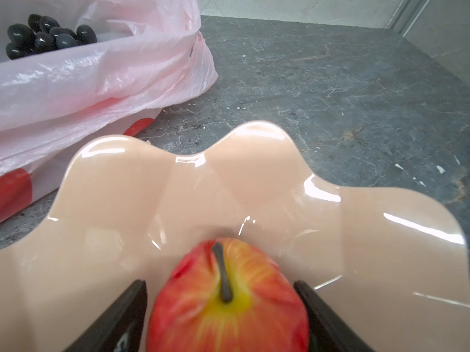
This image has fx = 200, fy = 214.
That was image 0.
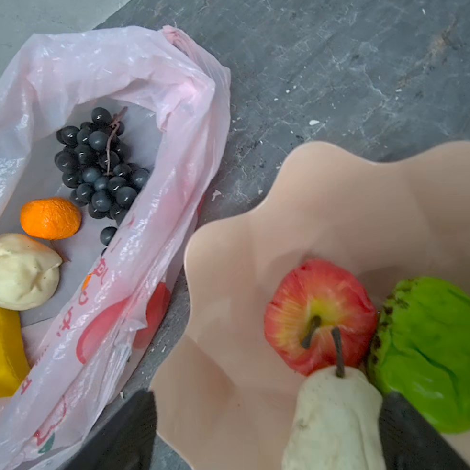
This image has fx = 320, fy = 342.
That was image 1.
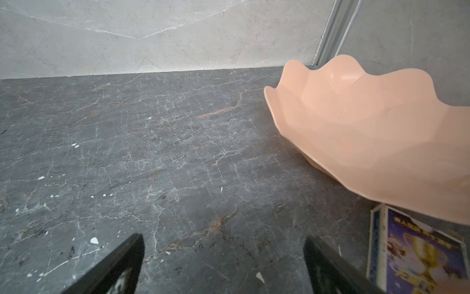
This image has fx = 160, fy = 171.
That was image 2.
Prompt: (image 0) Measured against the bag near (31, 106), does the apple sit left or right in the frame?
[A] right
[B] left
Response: A

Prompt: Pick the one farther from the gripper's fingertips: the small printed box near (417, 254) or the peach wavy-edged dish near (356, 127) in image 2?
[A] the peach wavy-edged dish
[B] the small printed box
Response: A

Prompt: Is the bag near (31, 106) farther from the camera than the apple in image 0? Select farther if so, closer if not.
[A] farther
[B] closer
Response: A

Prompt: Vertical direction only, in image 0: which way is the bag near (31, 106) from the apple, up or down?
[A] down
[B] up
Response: B

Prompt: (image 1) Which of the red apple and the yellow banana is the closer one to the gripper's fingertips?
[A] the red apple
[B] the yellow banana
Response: A

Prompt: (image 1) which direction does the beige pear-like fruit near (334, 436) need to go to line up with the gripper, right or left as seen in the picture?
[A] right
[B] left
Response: B

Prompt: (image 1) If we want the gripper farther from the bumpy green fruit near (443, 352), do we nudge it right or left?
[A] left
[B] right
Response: A

